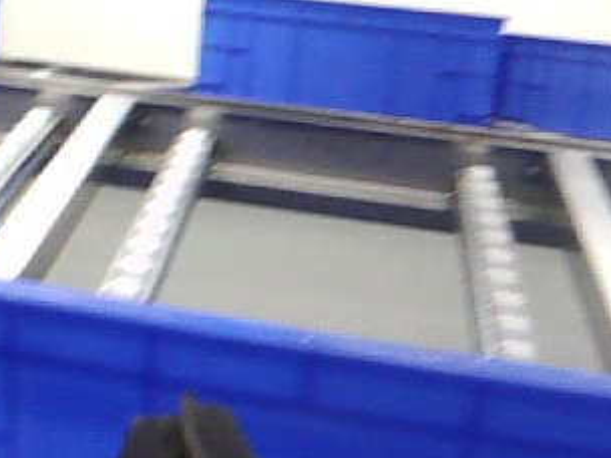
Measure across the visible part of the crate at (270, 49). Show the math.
True size ≈ 37.3 cm
Edges: (201, 42), (495, 72)
Apparent size = √((495 - 201)² + (72 - 42)²) = 296 px
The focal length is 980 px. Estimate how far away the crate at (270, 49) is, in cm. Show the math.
Distance = focal length · true size / apparent size = 980 · 37.3 / 296 = 123.5 cm
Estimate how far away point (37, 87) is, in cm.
103.4
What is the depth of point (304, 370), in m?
0.407
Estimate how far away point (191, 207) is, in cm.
91.5
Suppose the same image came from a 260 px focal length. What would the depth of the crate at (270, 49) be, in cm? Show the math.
Distance = focal length · true size / apparent size = 260 · 37.3 / 296 = 32.8 cm
